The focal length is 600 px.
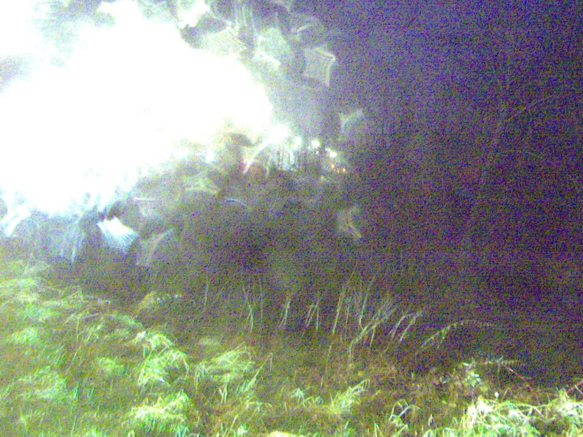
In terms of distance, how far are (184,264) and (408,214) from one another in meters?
9.38

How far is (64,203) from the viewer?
21.8 m

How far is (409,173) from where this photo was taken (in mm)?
24756

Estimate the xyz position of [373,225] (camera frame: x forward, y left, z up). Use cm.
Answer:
(2662, -367, -28)

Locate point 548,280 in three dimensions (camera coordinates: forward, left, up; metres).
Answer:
(25.28, -11.04, -2.57)

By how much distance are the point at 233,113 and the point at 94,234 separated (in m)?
21.6

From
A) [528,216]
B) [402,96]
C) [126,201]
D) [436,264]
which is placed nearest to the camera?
[436,264]

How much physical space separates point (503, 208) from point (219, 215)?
13.7 metres

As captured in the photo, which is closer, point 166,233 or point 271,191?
point 166,233

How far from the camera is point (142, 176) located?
33.4 meters

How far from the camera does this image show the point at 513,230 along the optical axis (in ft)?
95.3

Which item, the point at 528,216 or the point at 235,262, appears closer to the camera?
the point at 235,262

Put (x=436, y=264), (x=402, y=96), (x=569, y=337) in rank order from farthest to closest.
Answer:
(x=402, y=96)
(x=436, y=264)
(x=569, y=337)

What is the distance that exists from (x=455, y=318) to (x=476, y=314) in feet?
4.14

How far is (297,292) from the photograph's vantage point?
23886mm

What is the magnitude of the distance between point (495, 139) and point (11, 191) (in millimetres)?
18616

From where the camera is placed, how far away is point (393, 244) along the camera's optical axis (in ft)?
79.6

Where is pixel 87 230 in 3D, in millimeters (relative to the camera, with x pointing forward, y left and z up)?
(21233, 7032, -360)

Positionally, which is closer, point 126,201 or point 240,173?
point 126,201

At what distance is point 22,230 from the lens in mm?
16018

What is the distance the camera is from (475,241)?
26.5 m

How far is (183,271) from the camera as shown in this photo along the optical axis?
23327 mm

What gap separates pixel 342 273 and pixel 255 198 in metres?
6.12
